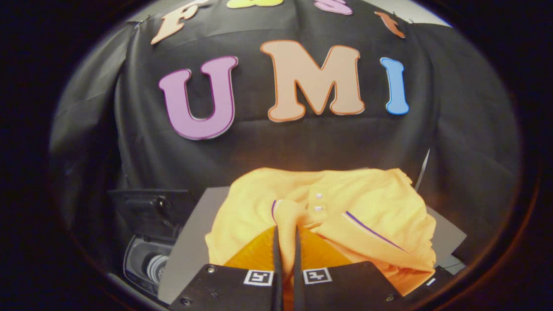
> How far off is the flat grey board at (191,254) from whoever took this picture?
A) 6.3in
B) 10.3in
A
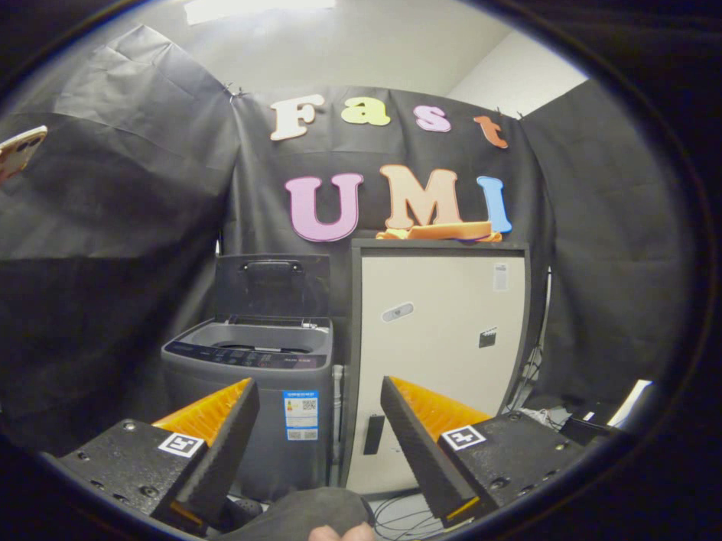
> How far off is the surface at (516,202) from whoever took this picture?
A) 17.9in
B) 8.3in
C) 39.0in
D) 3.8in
C
